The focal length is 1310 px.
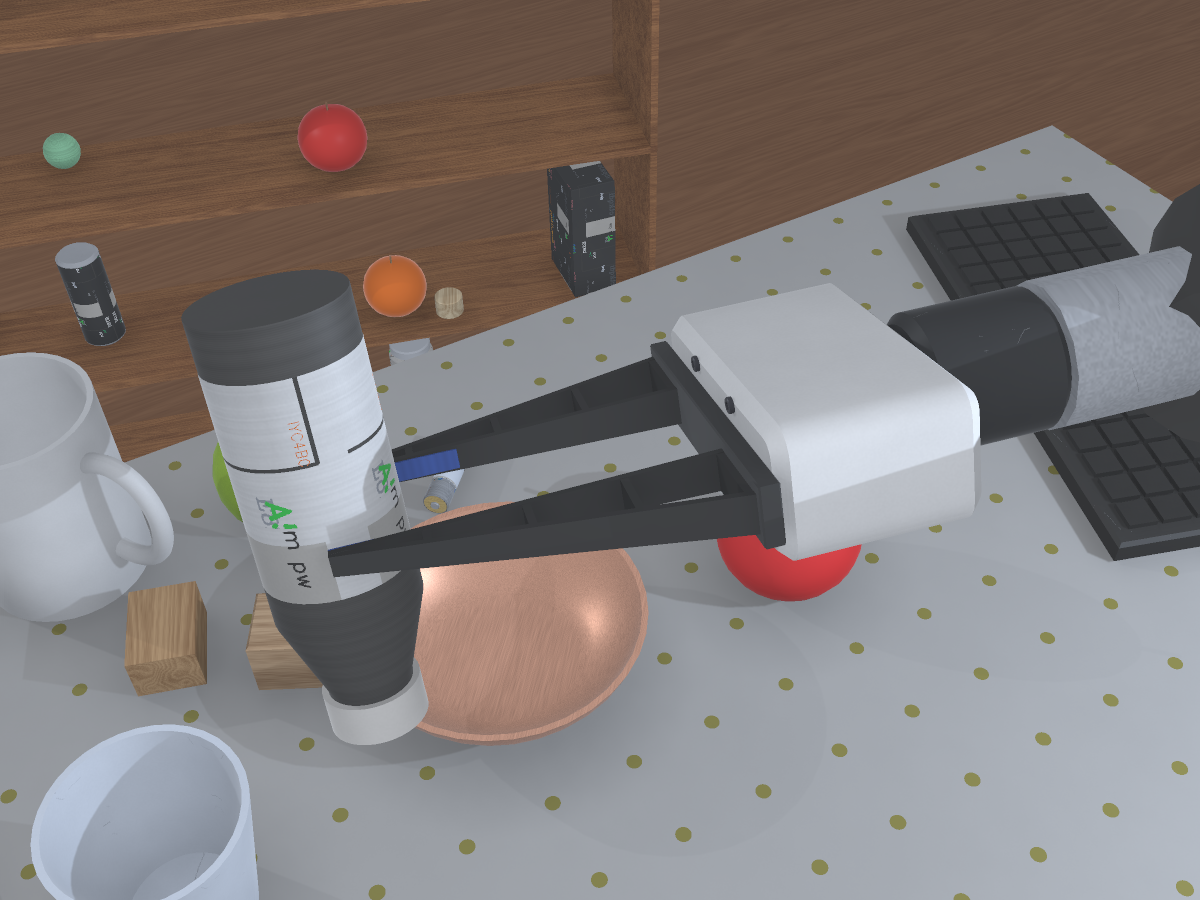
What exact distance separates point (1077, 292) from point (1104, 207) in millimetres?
571

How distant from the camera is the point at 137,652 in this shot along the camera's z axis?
0.617m

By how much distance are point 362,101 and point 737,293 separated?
1.967 m

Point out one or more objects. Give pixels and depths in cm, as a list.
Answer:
- bowl (525, 641): 64.3 cm
- bottle (314, 486): 34.3 cm

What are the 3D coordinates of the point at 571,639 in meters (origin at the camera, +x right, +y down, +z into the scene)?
(-0.014, 0.093, 0.643)

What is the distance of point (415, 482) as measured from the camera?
0.727 m

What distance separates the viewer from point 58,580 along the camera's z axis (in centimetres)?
64.3

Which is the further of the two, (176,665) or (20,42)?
(20,42)

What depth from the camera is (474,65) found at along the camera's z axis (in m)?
2.725

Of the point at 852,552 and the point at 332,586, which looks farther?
the point at 852,552

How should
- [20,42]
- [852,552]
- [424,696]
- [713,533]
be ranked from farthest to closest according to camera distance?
[20,42] → [852,552] → [424,696] → [713,533]

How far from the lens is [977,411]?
0.346 metres

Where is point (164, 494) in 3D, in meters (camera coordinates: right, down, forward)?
(-0.241, 0.025, 0.724)

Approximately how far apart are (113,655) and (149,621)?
0.034 metres

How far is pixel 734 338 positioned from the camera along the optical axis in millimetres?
396

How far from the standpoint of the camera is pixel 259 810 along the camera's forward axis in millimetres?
584

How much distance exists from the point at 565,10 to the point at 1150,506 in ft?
8.045

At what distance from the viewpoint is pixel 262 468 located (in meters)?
0.341
